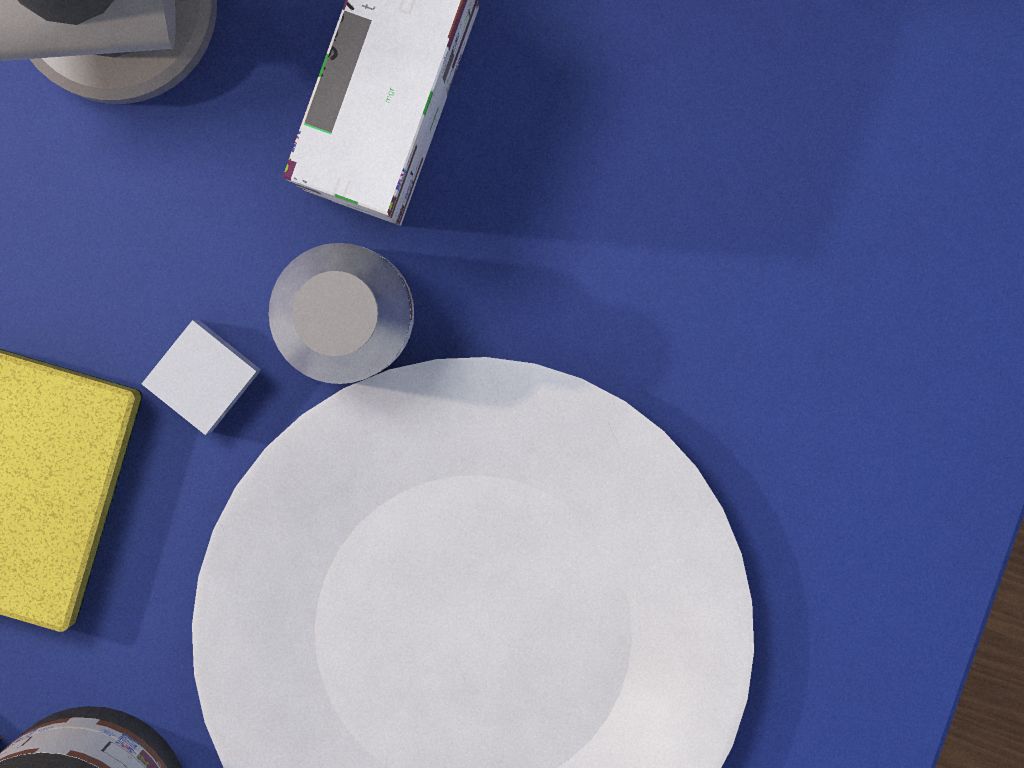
How far is pixel (375, 703) from where the picture was taken?
(1) 3 ft (2) 2 ft (3) 8 ft (4) 5 ft
(4)
Is the plate near (473, 585) in excess of 9 ft from the lens?
(1) Yes (2) No
(2)
Estimate the camera's range to pixel (651, 510).
(1) 11 ft (2) 3 ft (3) 7 ft (4) 5 ft
(4)
